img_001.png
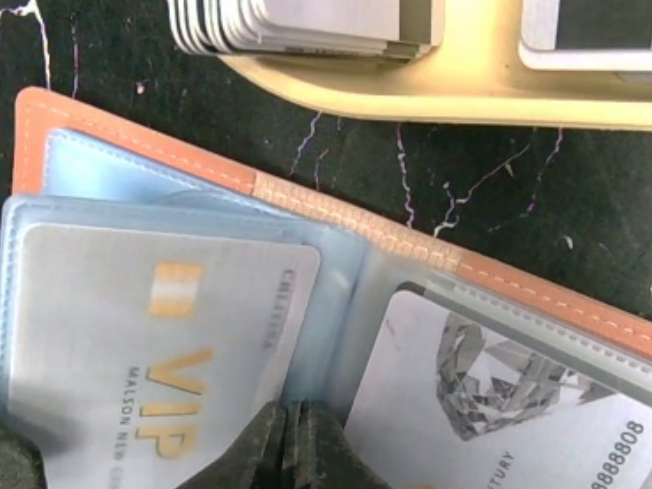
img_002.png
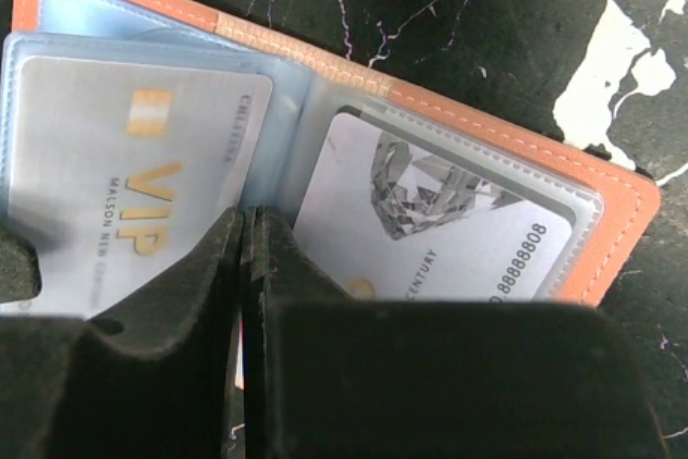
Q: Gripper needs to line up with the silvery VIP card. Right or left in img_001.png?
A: left
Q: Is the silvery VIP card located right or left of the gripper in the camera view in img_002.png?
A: left
